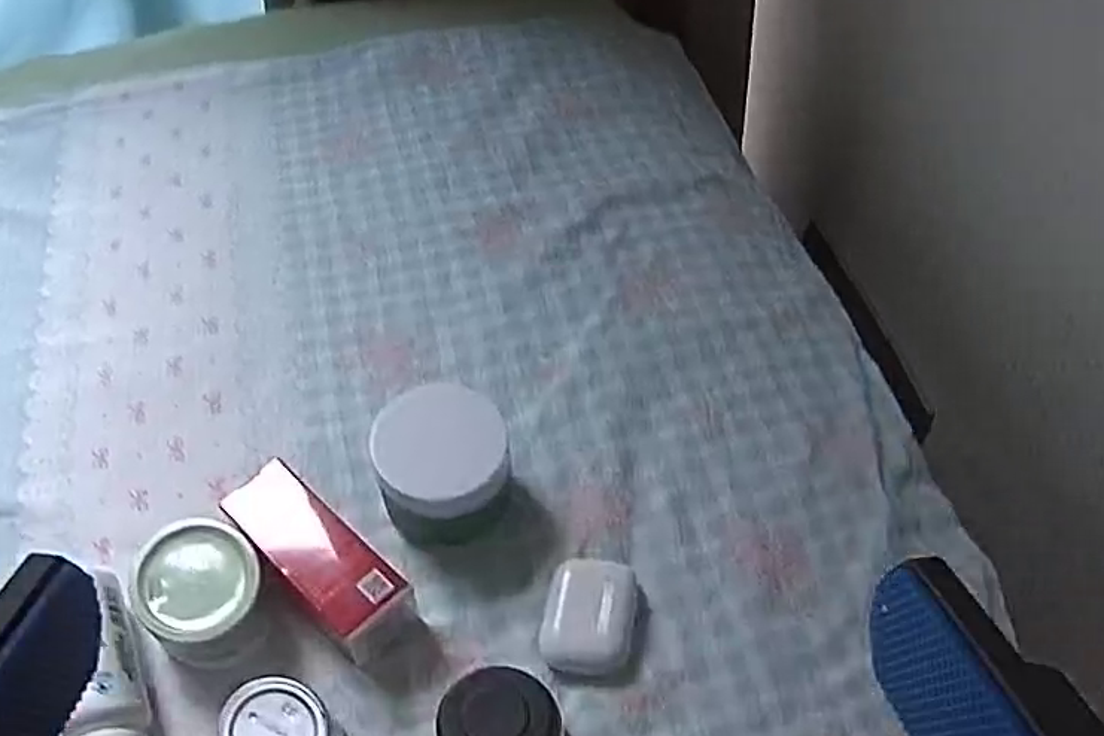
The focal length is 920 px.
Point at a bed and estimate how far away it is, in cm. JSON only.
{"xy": [629, 213], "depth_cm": 61.4}
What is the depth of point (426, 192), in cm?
63.4
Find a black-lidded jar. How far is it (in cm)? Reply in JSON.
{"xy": [498, 727], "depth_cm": 35.2}
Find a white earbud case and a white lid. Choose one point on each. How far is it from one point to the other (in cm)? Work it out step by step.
White earbud case: pixel (587, 616), depth: about 41.0 cm
White lid: pixel (443, 459), depth: about 43.5 cm
Gap in the image plane: about 9.9 cm
Depth gap = 43.5 - 41.0 = 2.5 cm
Distance = sqrt(gap in the image plane^2 + depth gap^2) = sqrt(9.9^2 + 2.5^2) = 10.2 cm
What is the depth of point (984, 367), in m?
0.620
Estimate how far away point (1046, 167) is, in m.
0.518
